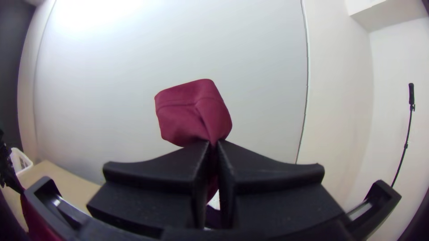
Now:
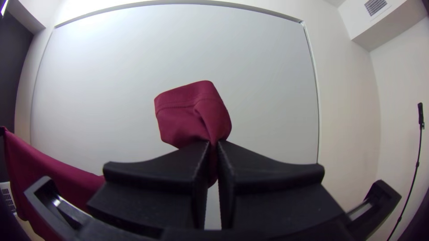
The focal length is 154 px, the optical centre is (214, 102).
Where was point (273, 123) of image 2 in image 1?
[262, 73]
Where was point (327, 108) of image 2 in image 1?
[318, 70]
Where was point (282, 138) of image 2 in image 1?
[270, 88]
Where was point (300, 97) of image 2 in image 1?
[291, 53]
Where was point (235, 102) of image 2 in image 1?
[227, 50]
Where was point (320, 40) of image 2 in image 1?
[316, 8]
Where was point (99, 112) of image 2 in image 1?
[104, 60]
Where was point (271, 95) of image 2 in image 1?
[261, 47]
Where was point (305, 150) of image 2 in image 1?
[293, 104]
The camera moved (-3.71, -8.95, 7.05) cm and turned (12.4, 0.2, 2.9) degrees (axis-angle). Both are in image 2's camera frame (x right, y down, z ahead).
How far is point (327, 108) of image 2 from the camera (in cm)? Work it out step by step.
In image 1: (318, 70)
Lens distortion: too large to triangulate
Estimated depth ≈ 67.3 cm
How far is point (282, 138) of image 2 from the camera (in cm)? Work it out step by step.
In image 1: (270, 88)
Lens distortion: too large to triangulate
Estimated depth ≈ 61.5 cm
